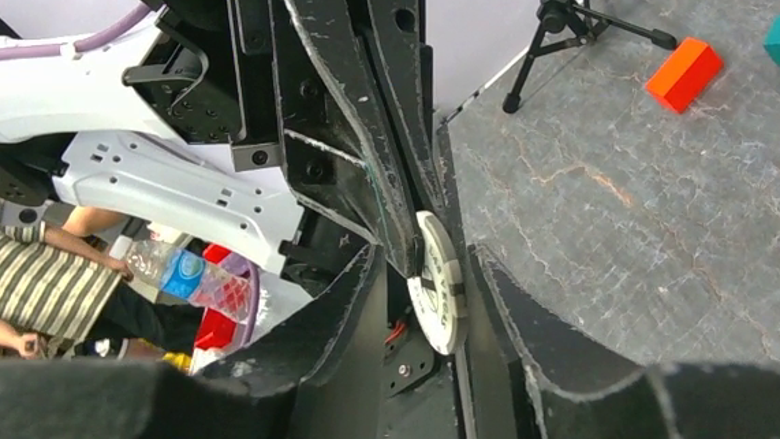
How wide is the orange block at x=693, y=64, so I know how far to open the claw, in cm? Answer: Side to side, the width of the orange block at x=693, y=64 is about 3.4 centimetres.
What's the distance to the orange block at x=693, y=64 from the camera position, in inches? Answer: Relative to the camera, the orange block at x=693, y=64 sits at a depth of 17.5 inches.
